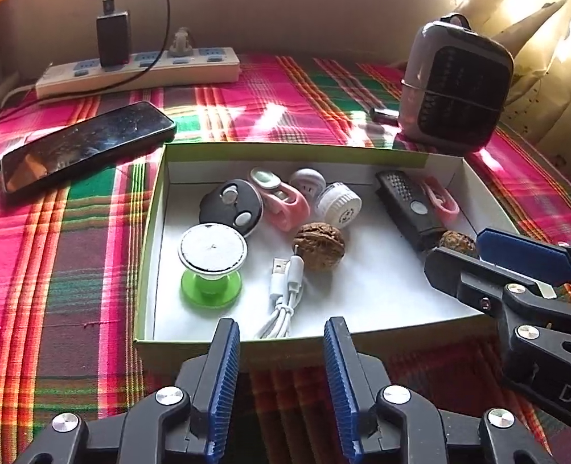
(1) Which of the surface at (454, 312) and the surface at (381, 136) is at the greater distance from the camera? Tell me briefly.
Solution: Probably the surface at (381, 136).
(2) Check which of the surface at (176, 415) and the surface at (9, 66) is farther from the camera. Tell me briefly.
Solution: The surface at (9, 66) is further.
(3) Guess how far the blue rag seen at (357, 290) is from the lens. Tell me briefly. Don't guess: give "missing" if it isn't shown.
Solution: missing
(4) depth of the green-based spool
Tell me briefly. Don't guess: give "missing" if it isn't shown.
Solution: Close to 16.1 cm.
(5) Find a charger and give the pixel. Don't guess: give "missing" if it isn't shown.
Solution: (114, 40)
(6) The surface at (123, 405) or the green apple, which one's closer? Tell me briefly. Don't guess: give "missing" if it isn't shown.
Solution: missing
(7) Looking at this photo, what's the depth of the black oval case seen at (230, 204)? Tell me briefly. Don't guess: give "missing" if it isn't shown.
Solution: Roughly 21.1 cm.
